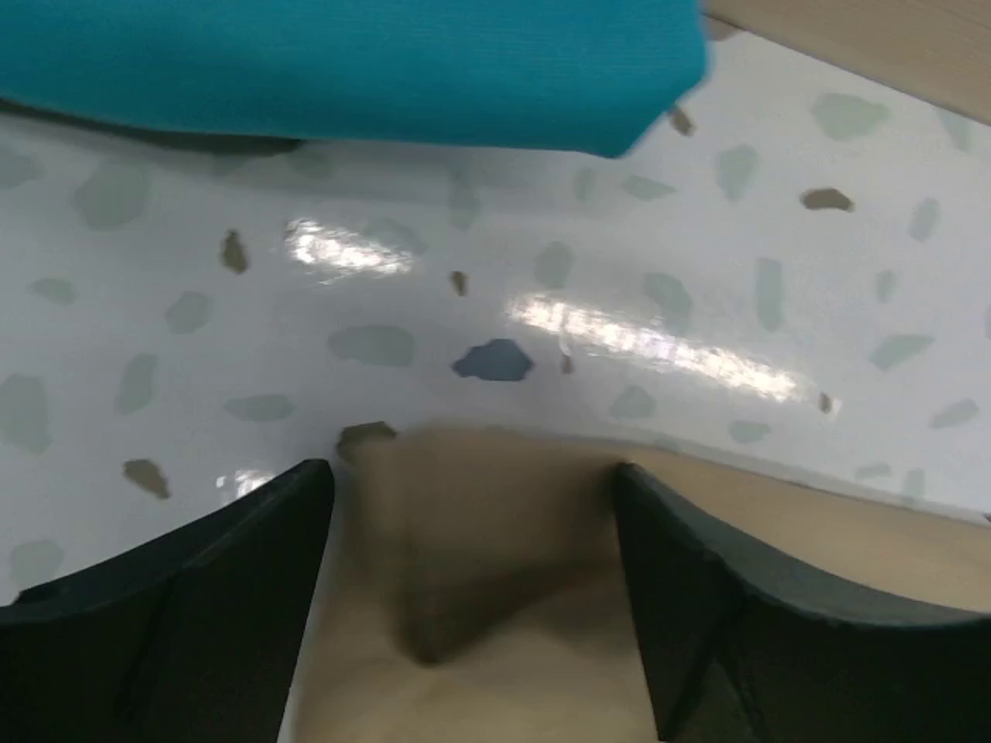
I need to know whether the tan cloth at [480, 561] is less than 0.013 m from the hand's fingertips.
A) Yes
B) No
B)
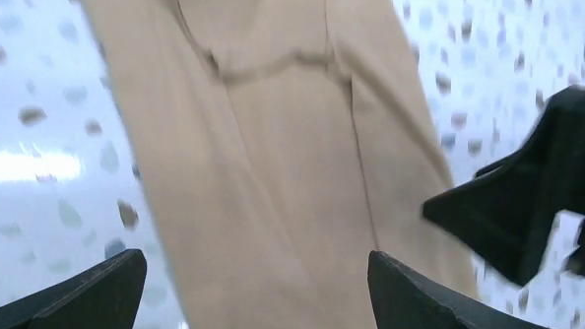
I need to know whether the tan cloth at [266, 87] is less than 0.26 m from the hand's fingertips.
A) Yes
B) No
A)
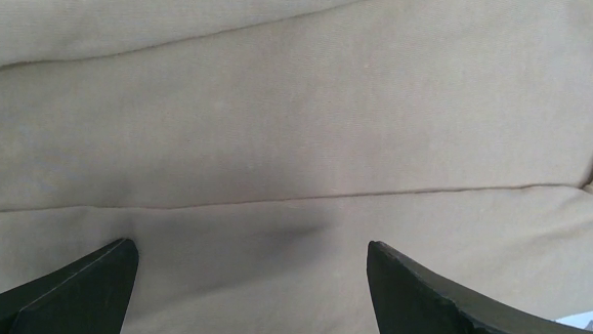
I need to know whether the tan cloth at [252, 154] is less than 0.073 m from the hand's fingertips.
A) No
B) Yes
B)
